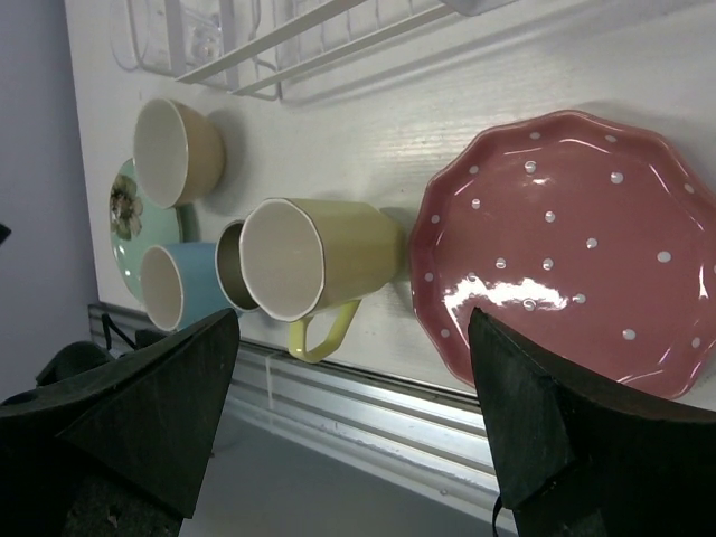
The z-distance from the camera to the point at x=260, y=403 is 510 mm.
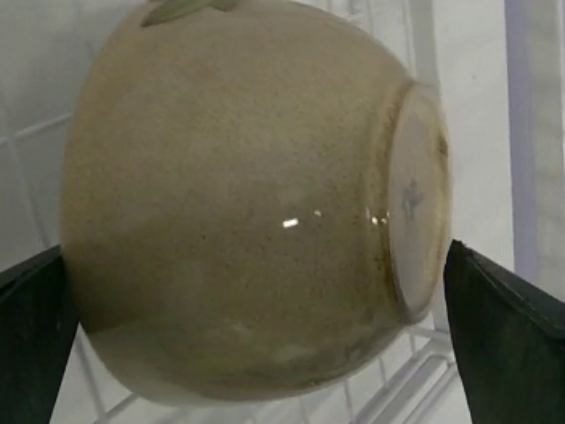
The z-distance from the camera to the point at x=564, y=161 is 256 mm.
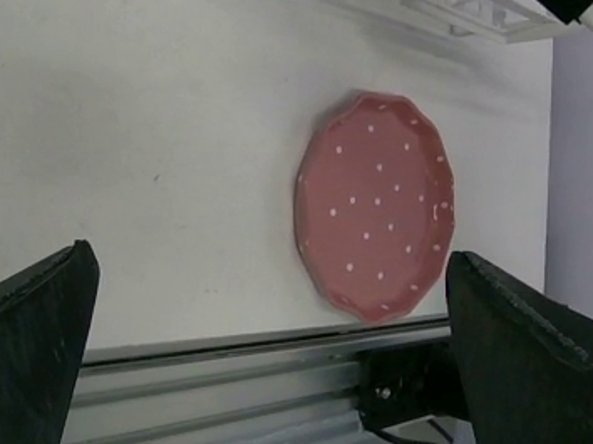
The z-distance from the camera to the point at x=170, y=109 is 438 mm.
